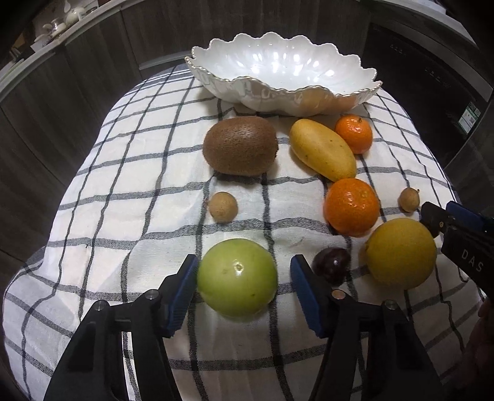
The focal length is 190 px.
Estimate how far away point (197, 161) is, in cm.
18.4
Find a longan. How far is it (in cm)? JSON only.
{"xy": [223, 207], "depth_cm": 14.0}
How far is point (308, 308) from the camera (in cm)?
8.0
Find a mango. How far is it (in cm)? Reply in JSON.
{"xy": [323, 150], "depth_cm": 15.0}
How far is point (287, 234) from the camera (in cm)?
13.3
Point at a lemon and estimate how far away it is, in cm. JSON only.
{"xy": [400, 254], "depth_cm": 8.9}
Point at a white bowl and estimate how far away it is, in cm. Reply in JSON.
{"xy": [278, 66], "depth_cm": 28.5}
